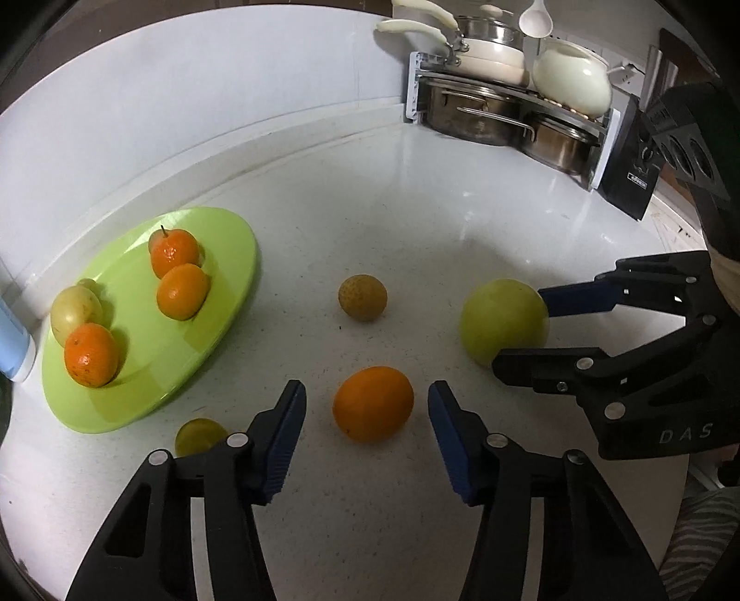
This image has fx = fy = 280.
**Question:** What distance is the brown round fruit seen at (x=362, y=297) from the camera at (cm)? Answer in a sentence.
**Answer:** Looking through the camera, the brown round fruit seen at (x=362, y=297) is about 15.4 cm away.

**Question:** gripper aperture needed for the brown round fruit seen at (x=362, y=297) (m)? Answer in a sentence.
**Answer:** To grasp the brown round fruit seen at (x=362, y=297), the gripper must open about 0.028 m.

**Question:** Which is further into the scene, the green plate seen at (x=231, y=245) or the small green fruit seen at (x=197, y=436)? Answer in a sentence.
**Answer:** Checking the green plate seen at (x=231, y=245) against the small green fruit seen at (x=197, y=436), the farther from the camera turns out to be the green plate.

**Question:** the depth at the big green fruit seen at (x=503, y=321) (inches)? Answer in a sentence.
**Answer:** In camera coordinates, the big green fruit seen at (x=503, y=321) has a depth of 4.8 in.

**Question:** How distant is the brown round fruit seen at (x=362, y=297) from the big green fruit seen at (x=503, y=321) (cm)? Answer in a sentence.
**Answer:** The distance of the big green fruit seen at (x=503, y=321) from the brown round fruit seen at (x=362, y=297) is about 7.4 cm.

